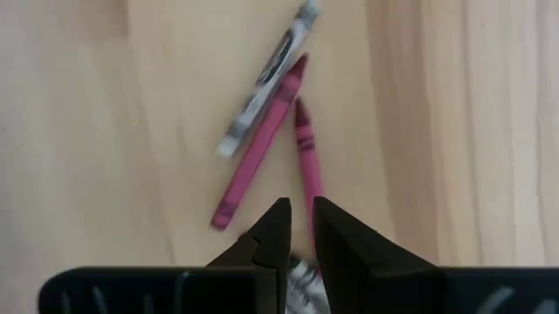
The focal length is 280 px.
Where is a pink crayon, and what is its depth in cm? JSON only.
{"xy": [290, 85], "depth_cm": 12.9}
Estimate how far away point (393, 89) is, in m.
0.14
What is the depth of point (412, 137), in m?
0.14
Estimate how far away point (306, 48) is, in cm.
13.4
